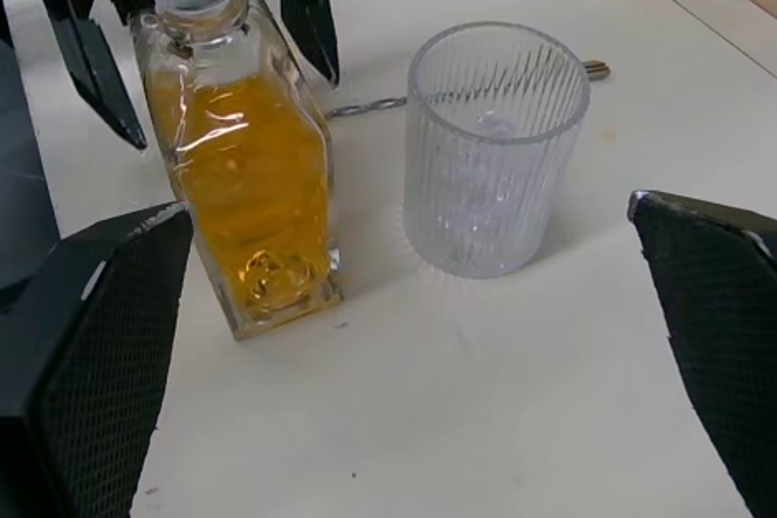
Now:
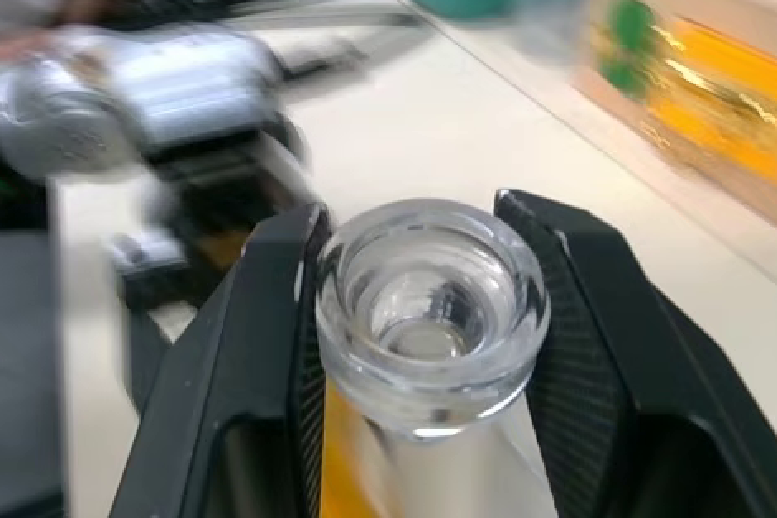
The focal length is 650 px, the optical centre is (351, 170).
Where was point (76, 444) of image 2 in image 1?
[45, 166]
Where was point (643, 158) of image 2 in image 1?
out of view
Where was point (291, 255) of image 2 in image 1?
on the gripper
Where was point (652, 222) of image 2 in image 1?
out of view
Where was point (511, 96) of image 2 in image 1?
out of view
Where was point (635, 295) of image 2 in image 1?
on the gripper
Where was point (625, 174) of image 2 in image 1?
out of view
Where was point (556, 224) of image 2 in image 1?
on the gripper
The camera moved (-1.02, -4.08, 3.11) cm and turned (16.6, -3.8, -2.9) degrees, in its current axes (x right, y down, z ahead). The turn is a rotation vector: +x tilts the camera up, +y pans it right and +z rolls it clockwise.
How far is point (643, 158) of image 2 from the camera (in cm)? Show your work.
Same point in image 1: out of view, so can't triangulate
Depth ≈ 49.0 cm
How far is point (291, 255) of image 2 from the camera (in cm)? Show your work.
Same point in image 1: it moves with the camera, so can't triangulate
Depth ≈ 7.8 cm
